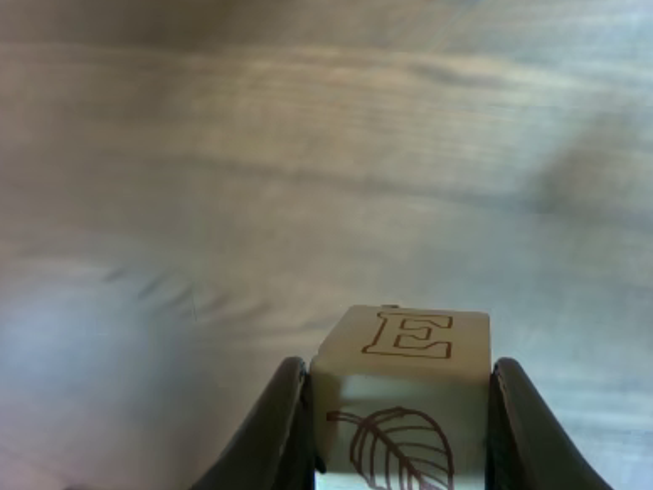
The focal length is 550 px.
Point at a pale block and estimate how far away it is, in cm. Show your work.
Pixel: (401, 361)
Edges: (315, 401), (487, 401)
Span in pixels = 487 - 315 = 172 px
Physical span: about 2.5 cm
Depth = focal length * physical span / span in pixels = 550 * 2.5 / 172 = 8.0 cm
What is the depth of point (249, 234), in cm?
35.9
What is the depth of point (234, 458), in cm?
6.1
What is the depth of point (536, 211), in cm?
29.2
